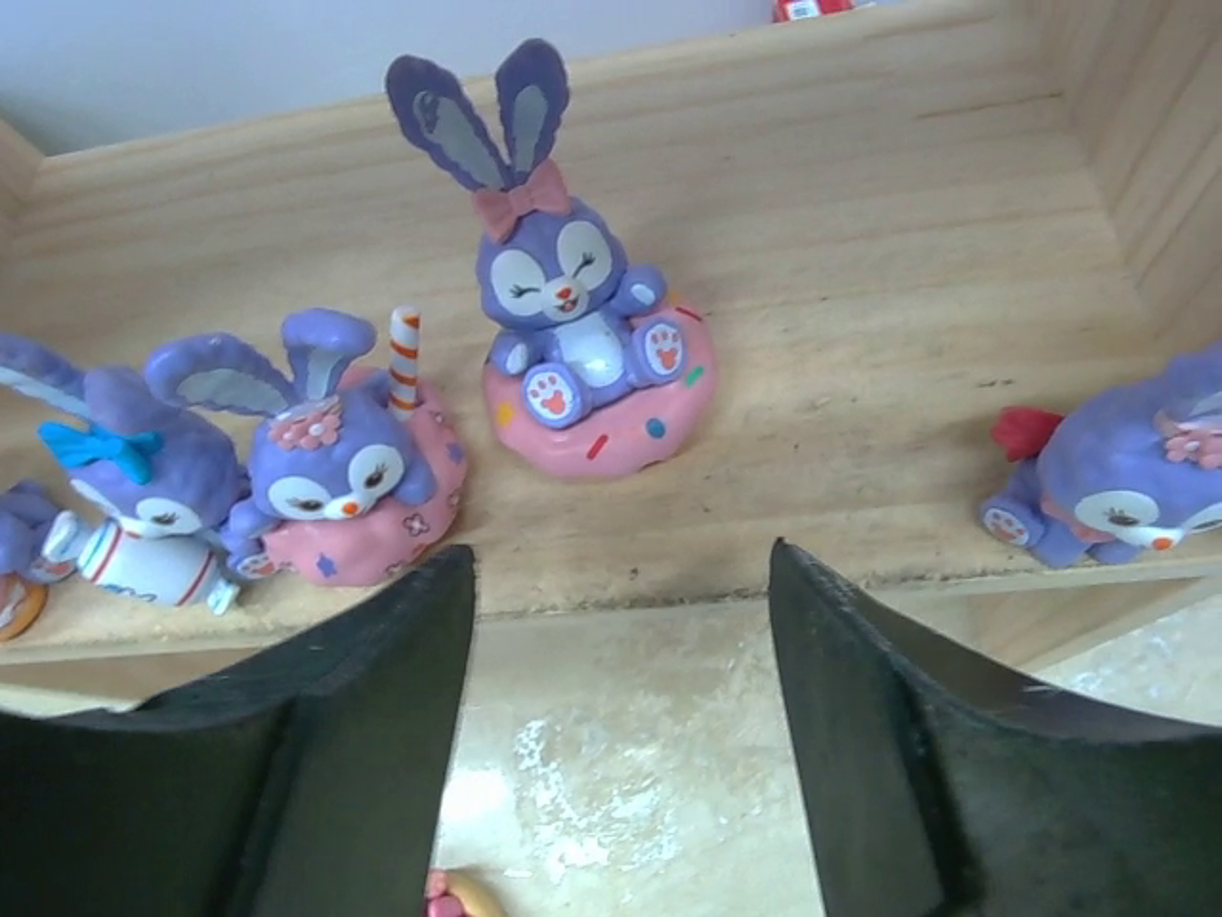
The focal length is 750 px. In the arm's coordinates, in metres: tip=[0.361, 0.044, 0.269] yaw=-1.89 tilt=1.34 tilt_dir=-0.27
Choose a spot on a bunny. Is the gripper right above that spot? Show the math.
Bunny: at (562, 287)
Spot straight below the gripper: (651, 612)
Gap right in the picture ≈ -0.012 m
Gap up in the picture ≈ 0.065 m
Picture right, in the arm's axes = (cos(yaw), sin(yaw)) = (cos(-1.89), sin(-1.89)) = (-0.314, -0.949)
Picture up, in the arm's axes = (-sin(yaw), cos(yaw)) = (0.949, -0.314)
Move = gap right * picture right + gap up * picture up = -0.012 * (-0.314, -0.949) + 0.065 * (0.949, -0.314) = (0.065, -0.009) m
Target = tip + move = (0.361, 0.044) + (0.065, -0.009) = (0.426, 0.035) m
Length of the move = sqrt(0.065^2 + (-0.009)^2) = 0.066 m
Lined up (within 0.02 m)? 0.066 >= 0.02, so no
